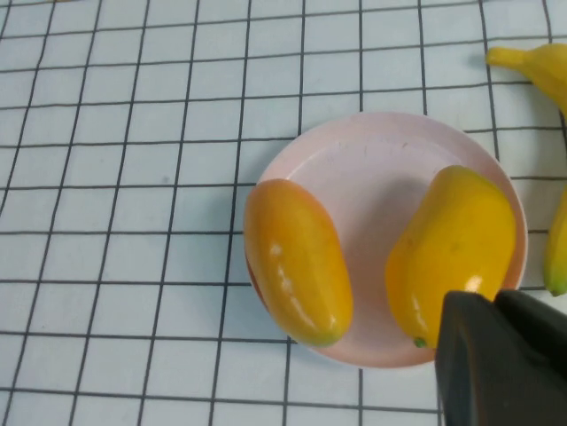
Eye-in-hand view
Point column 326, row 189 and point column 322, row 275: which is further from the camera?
point column 326, row 189

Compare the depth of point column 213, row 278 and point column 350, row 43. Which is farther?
point column 350, row 43

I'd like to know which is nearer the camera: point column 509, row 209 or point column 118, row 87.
point column 509, row 209

